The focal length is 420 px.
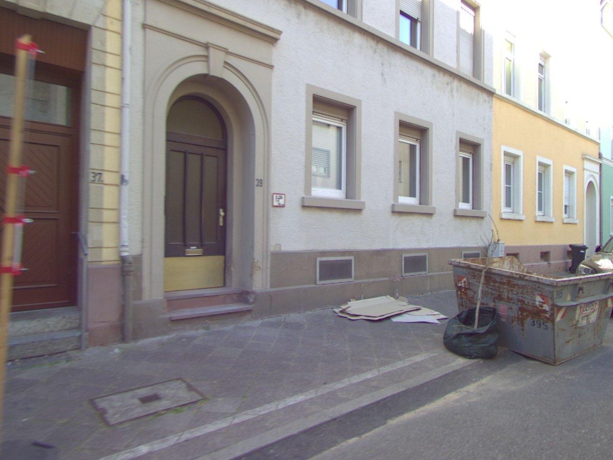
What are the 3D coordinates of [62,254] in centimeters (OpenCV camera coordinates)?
(-298, 28, 517)

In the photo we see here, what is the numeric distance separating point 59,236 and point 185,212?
1.60 m

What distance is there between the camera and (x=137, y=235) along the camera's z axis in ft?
16.7

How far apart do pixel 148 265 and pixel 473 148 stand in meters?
8.56

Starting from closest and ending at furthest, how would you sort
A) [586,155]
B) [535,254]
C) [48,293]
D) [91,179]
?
[91,179], [48,293], [535,254], [586,155]

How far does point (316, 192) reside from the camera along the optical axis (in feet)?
23.8

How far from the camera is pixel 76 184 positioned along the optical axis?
523 centimetres

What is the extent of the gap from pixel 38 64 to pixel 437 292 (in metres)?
8.15

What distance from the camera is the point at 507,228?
11527 millimetres

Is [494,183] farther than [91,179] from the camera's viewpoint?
Yes

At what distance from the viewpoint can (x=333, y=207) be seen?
23.8 ft

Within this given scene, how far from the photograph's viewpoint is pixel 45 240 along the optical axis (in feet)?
16.5

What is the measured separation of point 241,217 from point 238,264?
2.24ft

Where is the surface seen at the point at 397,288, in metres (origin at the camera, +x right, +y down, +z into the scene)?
(1.76, 1.09, 8.25)

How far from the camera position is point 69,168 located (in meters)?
5.20

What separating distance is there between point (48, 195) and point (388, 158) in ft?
18.7

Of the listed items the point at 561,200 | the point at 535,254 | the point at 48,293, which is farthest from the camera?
the point at 561,200

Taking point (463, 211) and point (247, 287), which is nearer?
point (247, 287)

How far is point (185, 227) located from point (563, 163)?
13.3 metres

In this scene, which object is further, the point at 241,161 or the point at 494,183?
the point at 494,183

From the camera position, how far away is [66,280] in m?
5.16

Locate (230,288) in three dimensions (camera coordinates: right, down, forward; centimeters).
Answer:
(-111, 82, 621)

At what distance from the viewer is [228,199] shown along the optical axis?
6.47 meters
